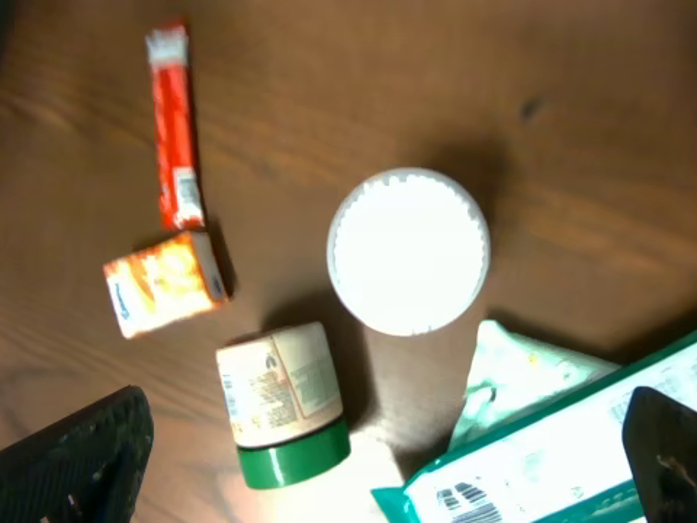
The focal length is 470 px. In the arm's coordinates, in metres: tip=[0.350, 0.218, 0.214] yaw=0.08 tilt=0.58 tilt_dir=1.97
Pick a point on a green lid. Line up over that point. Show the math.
Green lid: pixel (288, 464)
Where the gripper would land: (450, 354)
Offset right in the picture ≈ -0.084 m
Offset up in the picture ≈ -0.056 m
Picture right, in the arm's axes = (cos(yaw), sin(yaw)) = (cos(0.08), sin(0.08)) = (0.997, 0.080)
Picture up, in the arm's axes = (-sin(yaw), cos(yaw)) = (-0.080, 0.997)
Move = offset right · picture right + offset up · picture up = -0.084 · (0.997, 0.080) + (-0.056) · (-0.080, 0.997) = (-0.079, -0.063) m
New position = tip + move = (0.350, 0.218) + (-0.079, -0.063) = (0.271, 0.155) m
Distance to move = √((-0.079)² + (-0.063)²) = 0.101 m
Lined up already (within 0.02 m)? 0.101 ≥ 0.02, so no
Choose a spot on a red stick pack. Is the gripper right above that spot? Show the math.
Red stick pack: pixel (169, 41)
Where the gripper would land: (450, 354)
Offset right in the picture ≈ -0.203 m
Offset up in the picture ≈ 0.227 m
Picture right, in the arm's axes = (cos(yaw), sin(yaw)) = (cos(0.08), sin(0.08)) = (0.997, 0.080)
Picture up, in the arm's axes = (-sin(yaw), cos(yaw)) = (-0.080, 0.997)
Move = offset right · picture right + offset up · picture up = -0.203 · (0.997, 0.080) + 0.227 · (-0.080, 0.997) = (-0.221, 0.210) m
New position = tip + move = (0.350, 0.218) + (-0.221, 0.210) = (0.129, 0.428) m
Distance to move = √((-0.221)² + 0.210²) = 0.305 m
Lined up (within 0.02 m)? 0.305 ≥ 0.02, so no
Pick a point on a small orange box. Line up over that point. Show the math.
Small orange box: pixel (164, 278)
Where the gripper would land: (450, 354)
Offset right in the picture ≈ -0.186 m
Offset up in the picture ≈ 0.048 m
Picture right, in the arm's axes = (cos(yaw), sin(yaw)) = (cos(0.08), sin(0.08)) = (0.997, 0.080)
Picture up, in the arm's axes = (-sin(yaw), cos(yaw)) = (-0.080, 0.997)
Move = offset right · picture right + offset up · picture up = -0.186 · (0.997, 0.080) + 0.048 · (-0.080, 0.997) = (-0.189, 0.033) m
New position = tip + move = (0.350, 0.218) + (-0.189, 0.033) = (0.161, 0.251) m
Distance to move = √((-0.189)² + 0.033²) = 0.192 m
Lined up already (within 0.02 m)? 0.192 ≥ 0.02, so no
